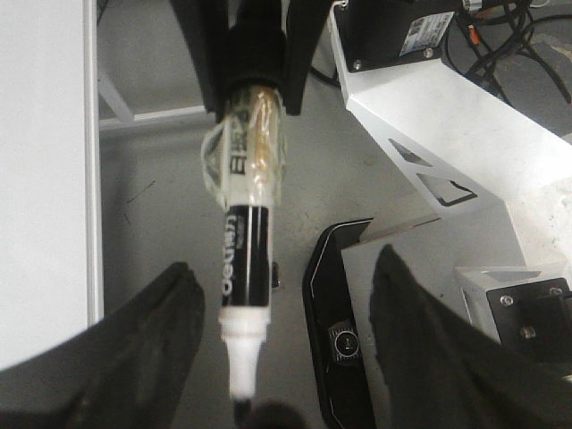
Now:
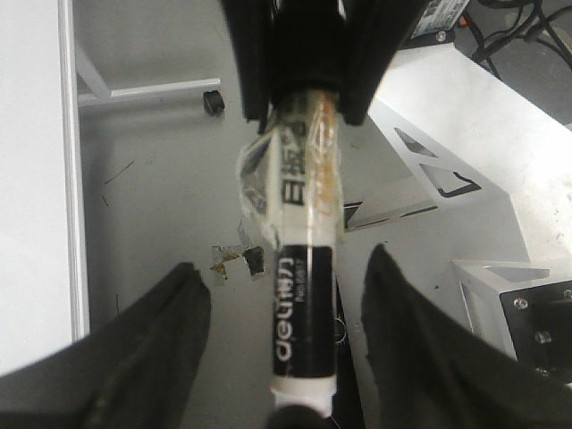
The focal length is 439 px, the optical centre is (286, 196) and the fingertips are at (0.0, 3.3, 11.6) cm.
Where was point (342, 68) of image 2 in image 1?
[279, 68]
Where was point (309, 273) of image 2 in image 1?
[249, 227]
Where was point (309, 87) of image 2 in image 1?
[252, 83]
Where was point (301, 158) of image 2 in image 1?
[244, 138]
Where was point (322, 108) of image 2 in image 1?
[262, 100]
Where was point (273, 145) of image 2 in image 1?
[225, 130]
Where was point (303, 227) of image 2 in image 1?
[244, 191]
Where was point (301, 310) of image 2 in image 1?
[241, 257]
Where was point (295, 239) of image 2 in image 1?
[238, 200]
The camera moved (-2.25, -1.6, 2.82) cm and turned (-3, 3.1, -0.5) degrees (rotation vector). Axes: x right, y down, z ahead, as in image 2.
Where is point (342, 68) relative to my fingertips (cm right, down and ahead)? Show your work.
Match in image 1: (279, 68)
Lens distortion: small
Corrected for the turn = (279, 68) rotated by (3, -3.1, 0.5) degrees = (256, 42)
Shift in x = 256 - 342 = -86 px
Pixels from centre = 256 - 286 = -30 px
Depth = (focal length × move right - pixels from centre × move ahead) / shift = (439 × (-2.25) - (-30) × 2.82) / (-86) = (-987.75 - (-84.6)) / (-86) = -903.15 / (-86) = 10.5 cm
Right of the camera = (x - centre x) × depth / focal length = (342 - 286) × 10.5 / 439 = 1.3 cm
Down from the camera = (y - centre y) × depth / focal length = (68 - 196) × 10.5 / 439 = -3.1 cm
Offset = (right, down, depth) - fingertips = (1.3, -3.1, 10.5) - (0.0, 3.3, 11.6) = (1.3, -6.4, -1.1) cm
Is that point where the fingertips would close? no
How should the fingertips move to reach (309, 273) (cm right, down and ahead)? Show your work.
Match in image 1: (249, 227)
Lens distortion: small
Corrected for the turn = (249, 227) rotated by (3, -3.1, 0.5) degrees = (225, 204)
Shift in x = 225 - 309 = -84 px
Pixels from centre = 225 - 286 = -61 px
Depth = (focal length × move right - pixels from centre × move ahead) / shift = (439 × (-2.25) - (-61) × 2.82) / (-84) = (-987.75 - (-172.02)) / (-84) = -815.73 / (-84) = 9.7 cm
Right of the camera = (x - centre x) × depth / focal length = (309 - 286) × 9.7 / 439 = 0.5 cm
Down from the camera = (y - centre y) × depth / focal length = (273 - 196) × 9.7 / 439 = 1.7 cm
Offset = (right, down, depth) - fingertips = (0.5, 1.7, 9.7) - (0.0, 3.3, 11.6) = (0.5, -1.6, -1.9) cm
Is that point where the fingertips would close? no
